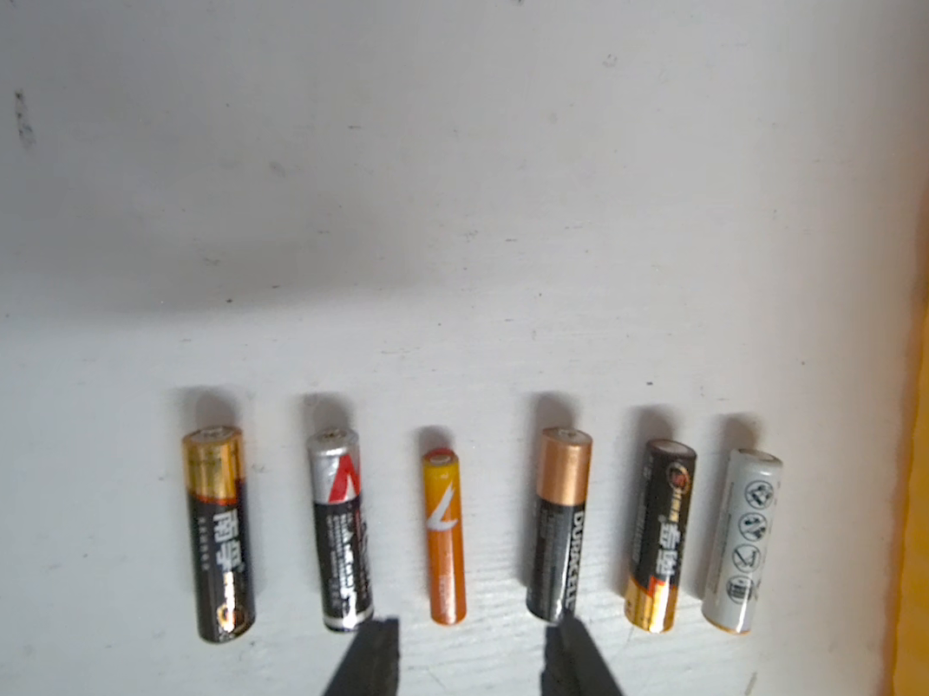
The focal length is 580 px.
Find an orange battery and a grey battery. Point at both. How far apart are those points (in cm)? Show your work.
Orange battery: at (441, 465), depth ≈ 15.4 cm
Grey battery: at (753, 468), depth ≈ 16.4 cm
Gap across the image ≈ 8.7 cm
Depth gap = 16.4 - 15.4 = 1.0 cm
Total distance = √(gap across the image² + depth gap²) = √(8.7² + 1.0²) = 8.8 cm
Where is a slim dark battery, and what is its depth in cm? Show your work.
Position in the image: (215, 468)
Edges: (211, 427), (229, 640)
Size in pixels = √((229 - 211)² + (640 - 427)²) = 214 px
Real size ≈ 5.0 cm
Depth = focal length · real size / size in pixels = 580 · 5.0 / 214 = 13.6 cm
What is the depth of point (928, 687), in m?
0.17
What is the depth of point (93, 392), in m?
0.15
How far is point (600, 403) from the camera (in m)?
0.17
